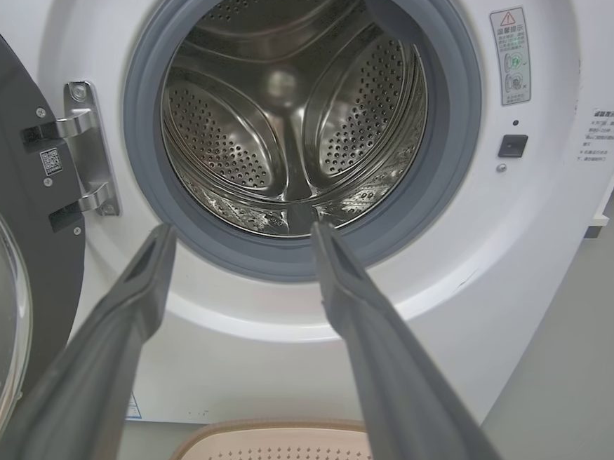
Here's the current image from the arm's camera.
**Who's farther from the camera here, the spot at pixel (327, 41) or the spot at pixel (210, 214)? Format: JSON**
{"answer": "spot at pixel (327, 41)"}

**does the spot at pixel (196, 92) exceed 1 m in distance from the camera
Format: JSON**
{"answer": false}

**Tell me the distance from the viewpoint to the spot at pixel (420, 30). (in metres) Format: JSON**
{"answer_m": 0.319}

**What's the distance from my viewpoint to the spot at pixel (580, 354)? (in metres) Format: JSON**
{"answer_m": 0.782}

